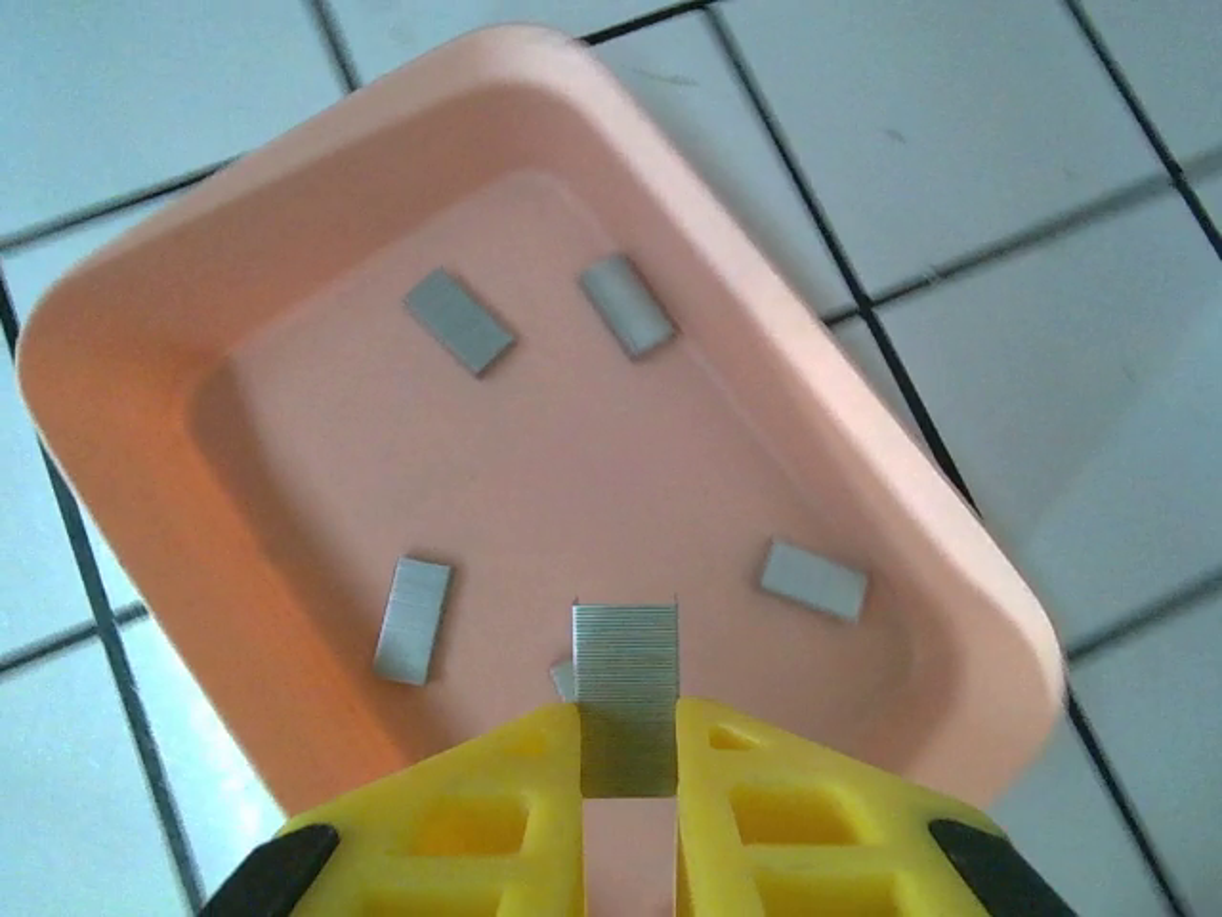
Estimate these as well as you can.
Prompt: If you measured the loose grey strips at pixel (x=459, y=319) with a tape, what would you get along its longest side?
Response: 1.1 inches.

Prompt: How wide should I open the fingers to get around the loose grey strips at pixel (x=459, y=319)?
Response: 0.6 inches.

Prompt: Which sits in front relative to the camera, the loose grey strips at pixel (x=459, y=319) or the pink rounded-square plastic tray at pixel (x=898, y=478)?
Response: The pink rounded-square plastic tray.

Prompt: Estimate the physical length of the grey staple strip at pixel (x=627, y=679) from the picture.
Response: 0.9 inches.

Prompt: How far off is the grey staple strip at pixel (x=627, y=679) from whoever took this picture?
Response: 3.6 inches.

